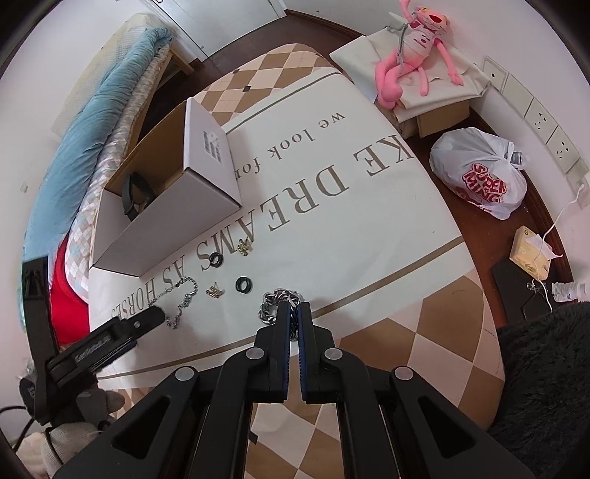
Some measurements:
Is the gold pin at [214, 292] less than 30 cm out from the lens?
yes
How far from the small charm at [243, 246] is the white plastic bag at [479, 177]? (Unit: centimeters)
51.1 cm
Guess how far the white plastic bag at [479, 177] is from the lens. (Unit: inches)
14.1 in
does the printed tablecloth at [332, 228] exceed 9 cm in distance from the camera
yes
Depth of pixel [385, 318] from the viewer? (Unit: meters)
0.137 m
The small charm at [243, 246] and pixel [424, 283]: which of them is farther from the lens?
the small charm at [243, 246]
